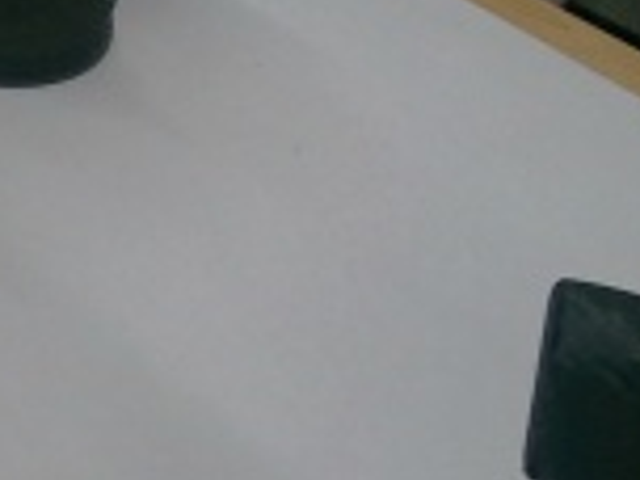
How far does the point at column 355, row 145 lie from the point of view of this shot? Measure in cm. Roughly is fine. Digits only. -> 29
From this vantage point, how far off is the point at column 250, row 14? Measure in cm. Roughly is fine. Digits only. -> 33
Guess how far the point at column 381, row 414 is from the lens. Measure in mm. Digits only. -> 215
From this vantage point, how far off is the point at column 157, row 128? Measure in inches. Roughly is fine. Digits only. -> 10
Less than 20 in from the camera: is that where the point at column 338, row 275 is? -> Yes
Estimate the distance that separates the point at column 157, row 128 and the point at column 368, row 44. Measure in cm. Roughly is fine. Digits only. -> 11
